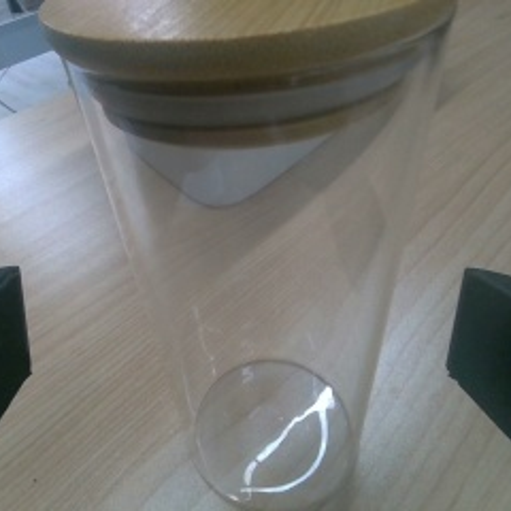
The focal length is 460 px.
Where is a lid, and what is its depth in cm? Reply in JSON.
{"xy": [165, 41], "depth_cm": 5.4}
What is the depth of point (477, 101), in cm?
34.2
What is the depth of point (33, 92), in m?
2.108
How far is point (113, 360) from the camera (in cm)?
21.4
